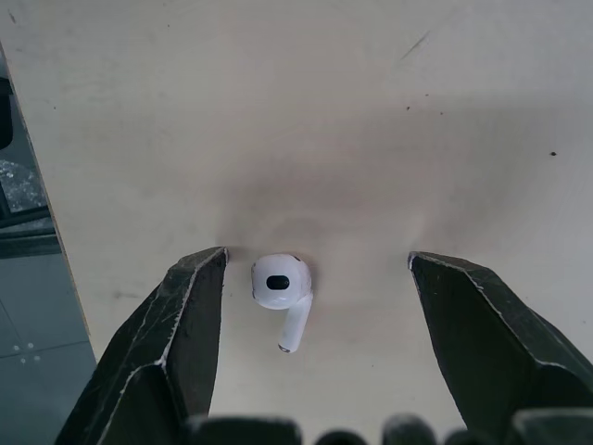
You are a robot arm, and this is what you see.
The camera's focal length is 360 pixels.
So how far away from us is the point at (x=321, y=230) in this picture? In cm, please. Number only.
10.4

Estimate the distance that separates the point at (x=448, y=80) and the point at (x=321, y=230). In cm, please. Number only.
5.1

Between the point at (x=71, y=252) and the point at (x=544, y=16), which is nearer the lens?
point at (x=544, y=16)

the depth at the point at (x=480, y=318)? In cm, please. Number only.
7.1

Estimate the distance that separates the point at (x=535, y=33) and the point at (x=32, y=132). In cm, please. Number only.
13.1

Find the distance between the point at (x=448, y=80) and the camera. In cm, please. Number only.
9.1

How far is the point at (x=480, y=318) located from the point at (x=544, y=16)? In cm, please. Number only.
7.4

